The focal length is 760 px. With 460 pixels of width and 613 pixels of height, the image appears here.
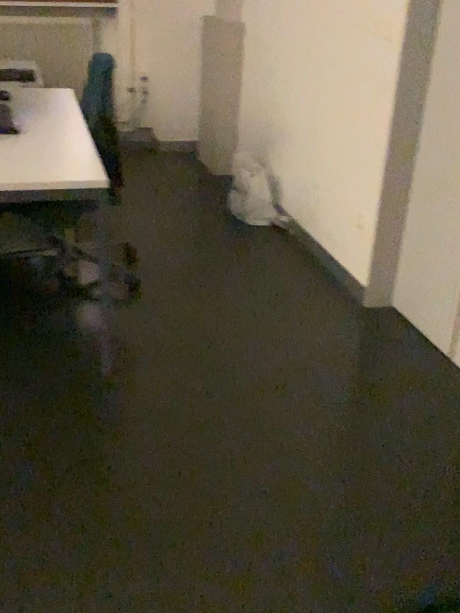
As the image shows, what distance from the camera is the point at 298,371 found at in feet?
9.17

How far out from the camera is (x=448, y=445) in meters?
2.42

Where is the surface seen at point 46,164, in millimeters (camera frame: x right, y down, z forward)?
(-625, -482, 2550)

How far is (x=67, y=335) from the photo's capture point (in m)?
2.95

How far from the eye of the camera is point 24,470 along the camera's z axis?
2.19 meters

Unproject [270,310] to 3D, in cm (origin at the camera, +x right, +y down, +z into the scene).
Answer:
(17, 2, 324)

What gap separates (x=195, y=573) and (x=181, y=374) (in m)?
0.95

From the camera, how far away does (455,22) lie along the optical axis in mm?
2680

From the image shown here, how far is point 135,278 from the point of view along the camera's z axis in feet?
11.4

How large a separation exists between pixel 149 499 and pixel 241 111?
10.4 feet

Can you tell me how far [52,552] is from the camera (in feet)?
6.26

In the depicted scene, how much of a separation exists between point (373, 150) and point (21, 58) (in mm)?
2572

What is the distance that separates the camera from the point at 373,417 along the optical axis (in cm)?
255

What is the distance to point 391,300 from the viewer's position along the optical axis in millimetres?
3277

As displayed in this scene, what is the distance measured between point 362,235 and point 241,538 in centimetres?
171

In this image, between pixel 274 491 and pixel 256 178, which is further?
pixel 256 178

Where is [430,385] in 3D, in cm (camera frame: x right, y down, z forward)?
(72, 28, 275)

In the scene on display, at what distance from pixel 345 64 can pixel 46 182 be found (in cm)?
156

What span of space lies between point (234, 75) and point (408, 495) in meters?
3.30
